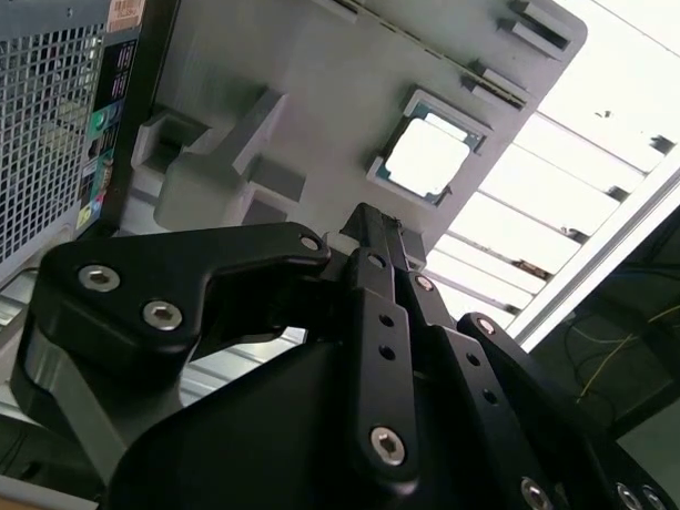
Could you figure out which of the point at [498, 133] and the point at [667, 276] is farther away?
the point at [667, 276]
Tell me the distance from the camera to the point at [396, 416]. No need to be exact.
3 in
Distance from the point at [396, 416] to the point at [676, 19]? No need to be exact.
12 in
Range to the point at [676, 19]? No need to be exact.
10 in
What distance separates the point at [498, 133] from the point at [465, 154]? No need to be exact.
1 in
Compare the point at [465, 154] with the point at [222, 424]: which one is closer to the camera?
the point at [222, 424]
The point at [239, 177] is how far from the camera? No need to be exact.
7 in
